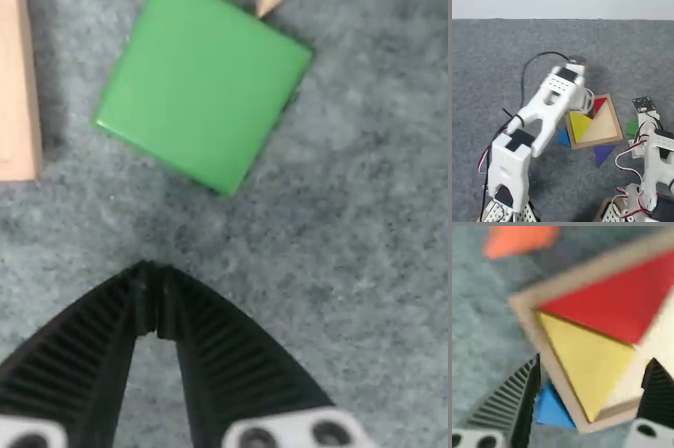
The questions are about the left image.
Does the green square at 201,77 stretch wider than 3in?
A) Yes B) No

B

